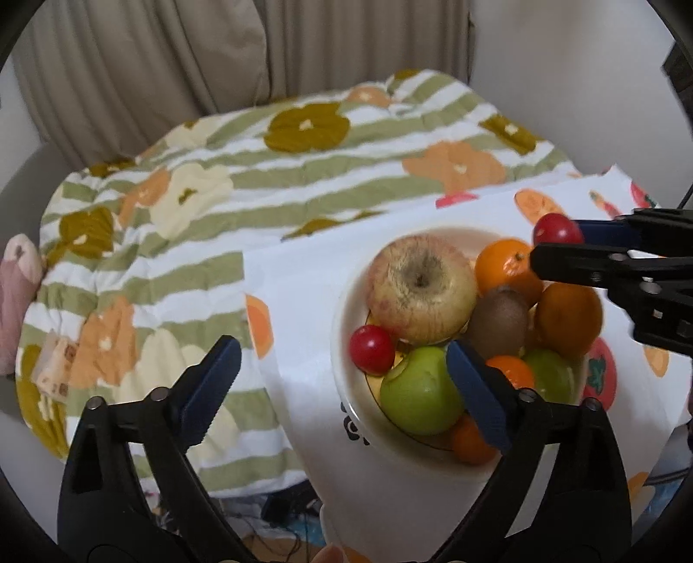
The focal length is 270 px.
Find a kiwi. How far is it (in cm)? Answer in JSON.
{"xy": [498, 321], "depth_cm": 13.0}
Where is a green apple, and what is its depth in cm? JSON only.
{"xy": [417, 389], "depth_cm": 12.5}
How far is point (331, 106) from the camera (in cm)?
72.1
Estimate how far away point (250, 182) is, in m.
0.596
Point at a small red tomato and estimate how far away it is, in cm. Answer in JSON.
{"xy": [371, 356], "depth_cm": 15.5}
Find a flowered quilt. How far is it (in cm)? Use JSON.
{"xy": [260, 182], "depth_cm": 59.9}
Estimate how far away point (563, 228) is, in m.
0.101
